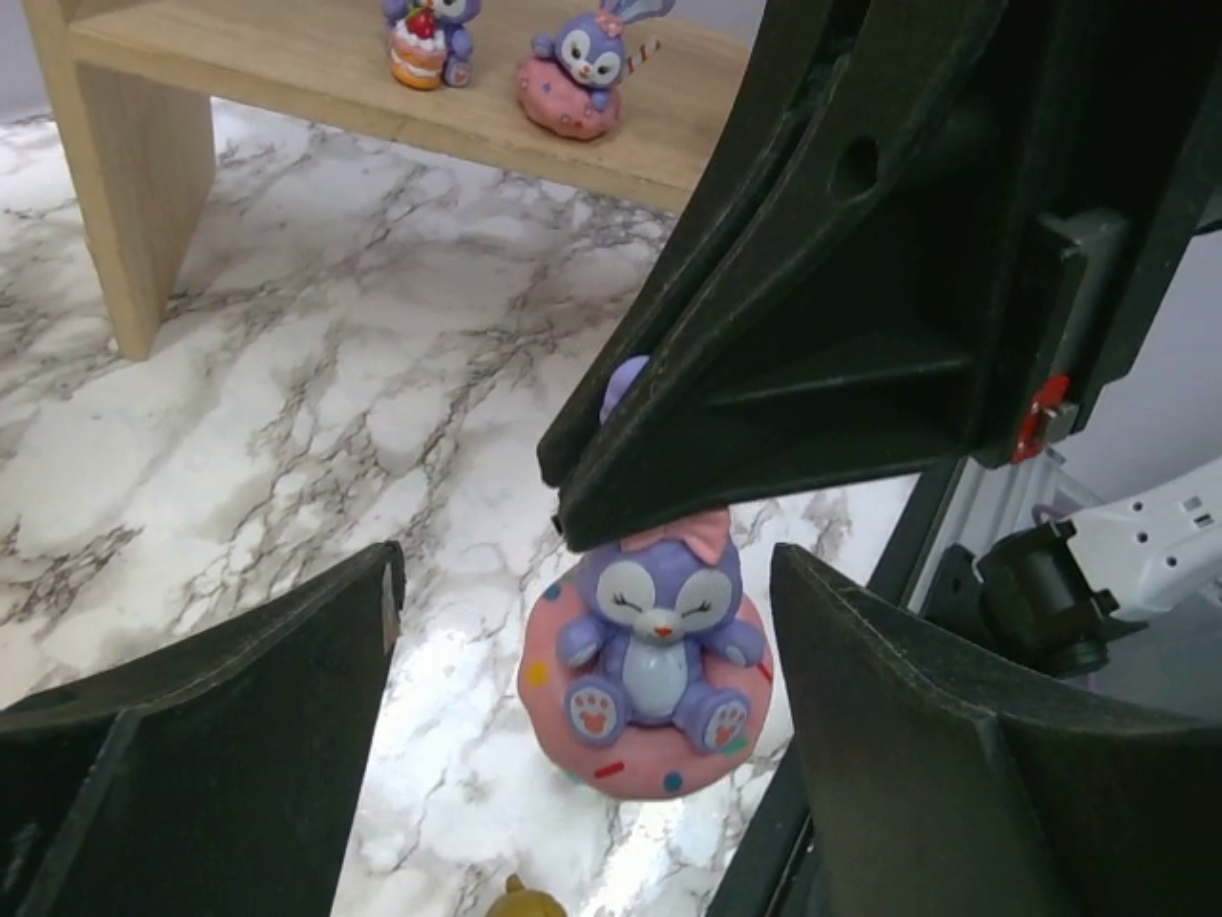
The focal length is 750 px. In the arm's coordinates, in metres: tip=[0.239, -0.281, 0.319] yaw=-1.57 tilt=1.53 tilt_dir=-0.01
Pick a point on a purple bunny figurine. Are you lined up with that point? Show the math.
Purple bunny figurine: at (659, 591)
Going straight down, the gripper lands at: (584, 562)
Offset right in the picture ≈ 0.016 m
Offset up in the picture ≈ -0.004 m
Picture right, in the arm's axes = (cos(yaw), sin(yaw)) = (cos(-1.57), sin(-1.57)) = (0.001, -1.000)
Picture up, in the arm's axes = (-sin(yaw), cos(yaw)) = (1.000, 0.001)
Move = offset right × picture right + offset up × picture up = 0.016 × (0.001, -1.000) + (-0.004) × (1.000, 0.001) = (-0.004, -0.016) m
Target = tip + move = (0.239, -0.281) + (-0.004, -0.016) = (0.235, -0.297) m
Length of the move = √((-0.004)² + (-0.016)²) = 0.016 m
Lined up (within 0.02 m)? 0.016 < 0.02, so yes
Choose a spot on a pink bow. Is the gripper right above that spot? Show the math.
Pink bow: at (707, 530)
Going straight down, the gripper lands at: (584, 562)
Offset right in the picture ≈ 0.023 m
Offset up in the picture ≈ 0.006 m
Picture right, in the arm's axes = (cos(yaw), sin(yaw)) = (cos(-1.57), sin(-1.57)) = (0.001, -1.000)
Picture up, in the arm's axes = (-sin(yaw), cos(yaw)) = (1.000, 0.001)
Move = offset right × picture right + offset up × picture up = 0.023 × (0.001, -1.000) + 0.006 × (1.000, 0.001) = (0.006, -0.023) m
Target = tip + move = (0.239, -0.281) + (0.006, -0.023) = (0.245, -0.304) m
Length of the move = √(0.006² + (-0.023)²) = 0.024 m
Lined up (within 0.02 m)? 0.024 ≥ 0.02, so no
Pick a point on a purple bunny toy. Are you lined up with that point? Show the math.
Purple bunny toy: at (464, 48)
Going straight down, the gripper lands at: (584, 562)
Offset right in the picture ≈ -0.053 m
Offset up in the picture ≈ 0.302 m
Picture right, in the arm's axes = (cos(yaw), sin(yaw)) = (cos(-1.57), sin(-1.57)) = (0.001, -1.000)
Picture up, in the arm's axes = (-sin(yaw), cos(yaw)) = (1.000, 0.001)
Move = offset right × picture right + offset up × picture up = -0.053 × (0.001, -1.000) + 0.302 × (1.000, 0.001) = (0.302, 0.053) m
Target = tip + move = (0.239, -0.281) + (0.302, 0.053) = (0.541, -0.228) m
Length of the move = √(0.302² + 0.053²) = 0.307 m
Lined up (within 0.02 m)? 0.307 ≥ 0.02, so no
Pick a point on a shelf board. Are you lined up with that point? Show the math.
Shelf board: at (302, 58)
Going straight down, the gripper lands at: (584, 562)
Offset right in the picture ≈ -0.125 m
Offset up in the picture ≈ 0.288 m
Picture right, in the arm's axes = (cos(yaw), sin(yaw)) = (cos(-1.57), sin(-1.57)) = (0.001, -1.000)
Picture up, in the arm's axes = (-sin(yaw), cos(yaw)) = (1.000, 0.001)
Move = offset right × picture right + offset up × picture up = -0.125 × (0.001, -1.000) + 0.288 × (1.000, 0.001) = (0.288, 0.125) m
Target = tip + move = (0.239, -0.281) + (0.288, 0.125) = (0.527, -0.156) m
Length of the move = √(0.288² + 0.125²) = 0.314 m
Lined up (within 0.02 m)? 0.314 ≥ 0.02, so no
